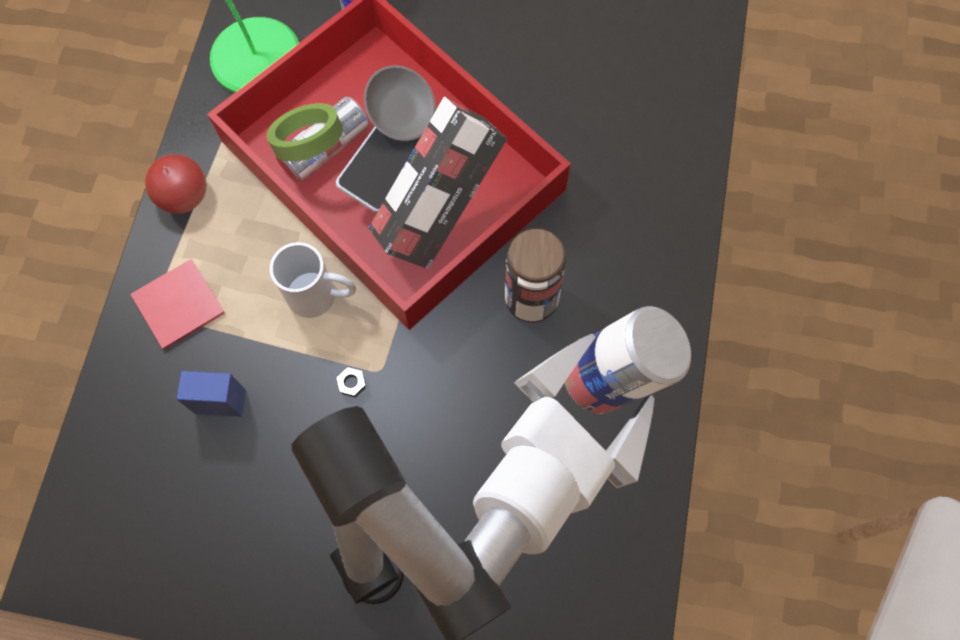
Distance of the surface at (933, 207) relative to the surface at (366, 557), in m? about 1.94 meters
Which one is deeper in the image, the surface at (933, 207) or the phone at (375, 168)? the surface at (933, 207)
The bowl at (399, 102) nearer to the lens than the surface at (366, 557)? (Y/N) N
Depth reading at the surface at (159, 104), in m? about 2.40 meters
What's the additional depth of the surface at (179, 190) compared with the surface at (401, 514), in m? about 0.61 meters
Which lies at the greater depth: the box at (436, 184) or the surface at (870, 534)? the surface at (870, 534)
Let me know the depth of the surface at (296, 191). Report lengths in m. about 1.31 meters
What is the distance between the box at (436, 184) and the surface at (159, 104), measured point to point, in m? about 1.52 meters
